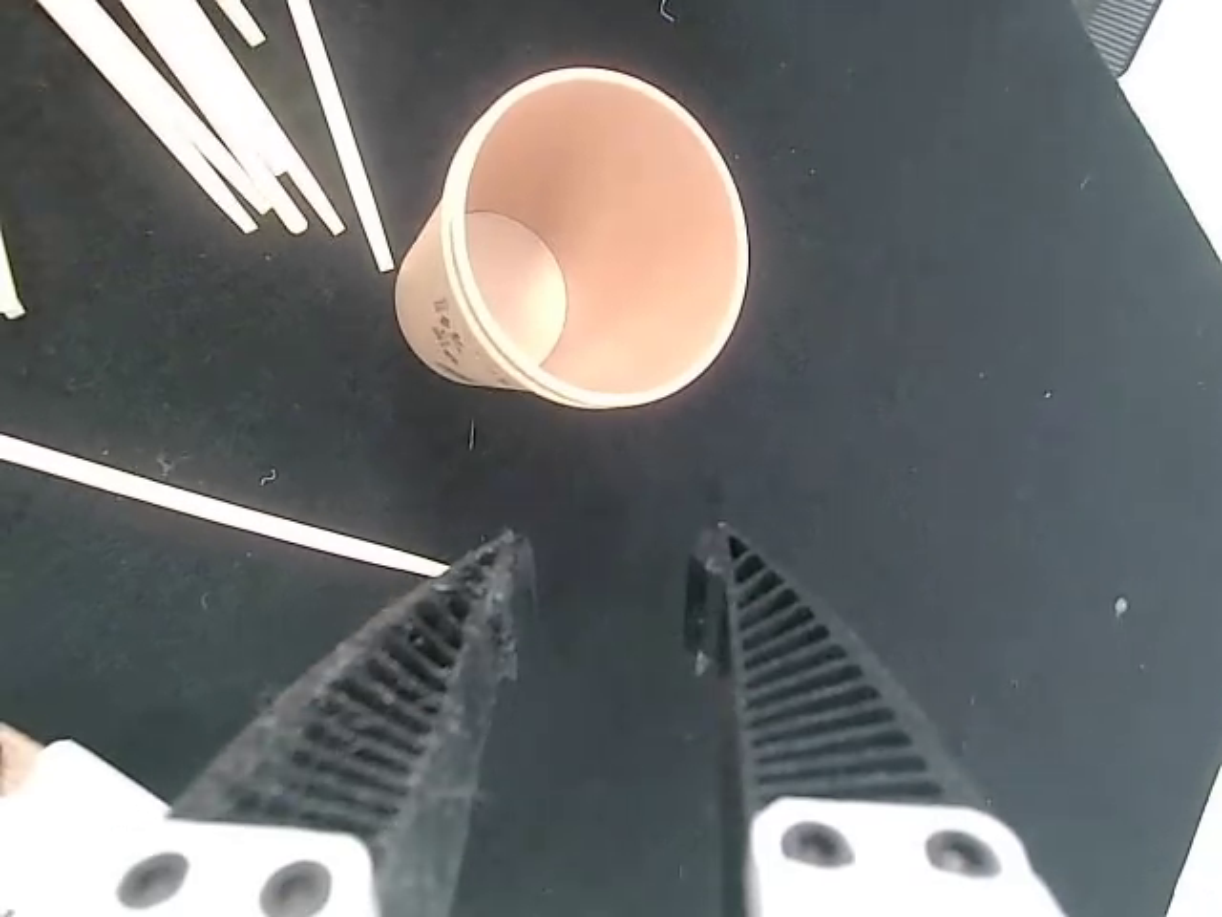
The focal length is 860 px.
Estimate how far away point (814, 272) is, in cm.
35.1
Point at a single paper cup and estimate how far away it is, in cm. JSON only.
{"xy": [594, 251], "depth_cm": 26.6}
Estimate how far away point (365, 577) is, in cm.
26.7
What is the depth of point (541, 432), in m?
0.294
